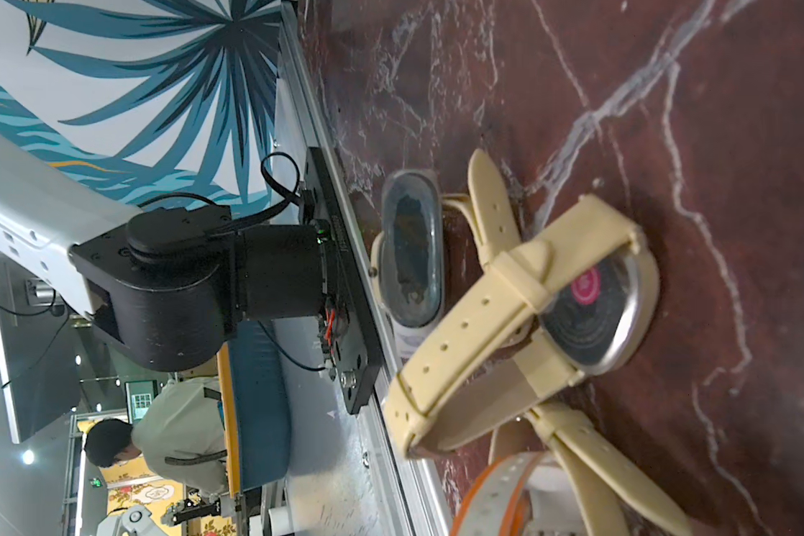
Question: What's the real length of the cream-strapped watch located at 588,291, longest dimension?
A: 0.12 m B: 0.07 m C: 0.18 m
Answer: B: 0.07 m

